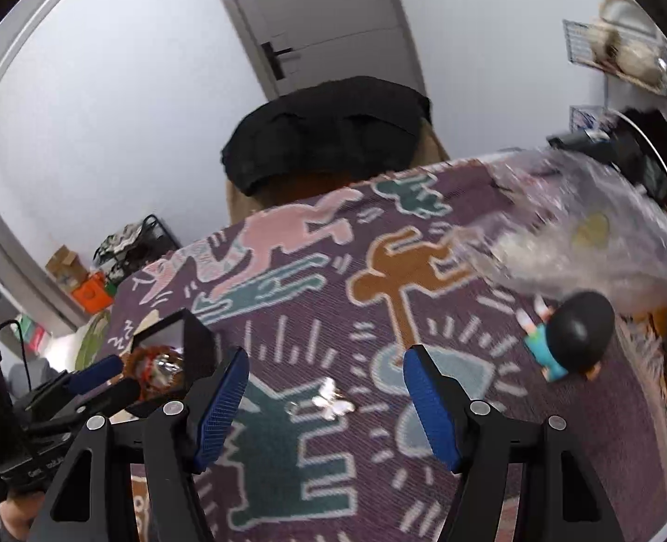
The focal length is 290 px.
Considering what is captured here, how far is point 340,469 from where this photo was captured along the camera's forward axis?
0.200 metres

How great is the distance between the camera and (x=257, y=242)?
46.0 centimetres

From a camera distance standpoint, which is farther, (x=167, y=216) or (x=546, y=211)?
(x=167, y=216)

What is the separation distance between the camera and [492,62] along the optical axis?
0.702 meters

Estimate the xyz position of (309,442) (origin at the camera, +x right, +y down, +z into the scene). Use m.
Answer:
(-0.021, 0.154, 0.225)

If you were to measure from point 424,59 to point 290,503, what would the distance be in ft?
5.807

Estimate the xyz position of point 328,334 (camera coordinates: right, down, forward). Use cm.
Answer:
(-0.6, 6.8, 30.4)

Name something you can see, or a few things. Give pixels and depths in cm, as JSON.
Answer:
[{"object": "small white butterfly ornament", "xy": [332, 402], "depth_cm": 24.2}, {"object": "small doll", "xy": [568, 339], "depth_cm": 14.9}]

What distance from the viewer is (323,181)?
63.9 cm

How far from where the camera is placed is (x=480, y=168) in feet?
1.339

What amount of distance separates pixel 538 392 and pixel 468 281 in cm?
14.4

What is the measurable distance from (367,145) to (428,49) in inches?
43.53

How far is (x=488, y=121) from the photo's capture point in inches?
36.91

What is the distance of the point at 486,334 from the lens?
24.4 centimetres

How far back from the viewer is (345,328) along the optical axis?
0.997 feet

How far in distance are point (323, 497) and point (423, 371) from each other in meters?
0.181

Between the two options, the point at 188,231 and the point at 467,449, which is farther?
the point at 188,231

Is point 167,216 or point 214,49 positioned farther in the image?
point 167,216
